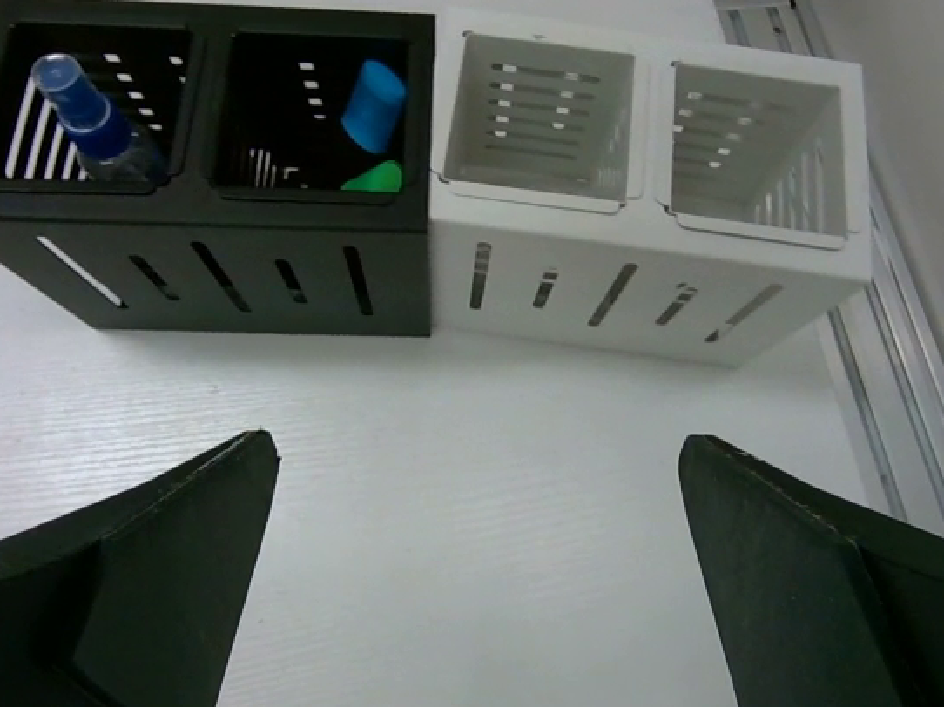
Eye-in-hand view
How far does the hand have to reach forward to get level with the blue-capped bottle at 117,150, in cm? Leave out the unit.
16
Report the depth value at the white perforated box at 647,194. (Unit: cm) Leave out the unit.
28
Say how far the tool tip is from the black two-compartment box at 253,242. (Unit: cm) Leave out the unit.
17
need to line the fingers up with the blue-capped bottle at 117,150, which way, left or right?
left
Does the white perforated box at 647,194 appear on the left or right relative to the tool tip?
right
